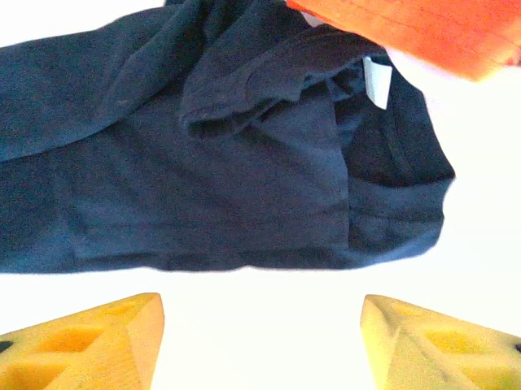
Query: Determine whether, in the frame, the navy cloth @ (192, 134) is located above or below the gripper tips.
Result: Above.
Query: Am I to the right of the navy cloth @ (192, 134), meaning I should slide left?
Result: Yep.
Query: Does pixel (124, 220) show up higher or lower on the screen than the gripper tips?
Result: Higher.
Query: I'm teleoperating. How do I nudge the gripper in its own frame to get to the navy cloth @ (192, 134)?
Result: Left by 39mm, up by 23mm and forward by 104mm.
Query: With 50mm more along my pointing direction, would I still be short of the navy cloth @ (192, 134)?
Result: Yep.
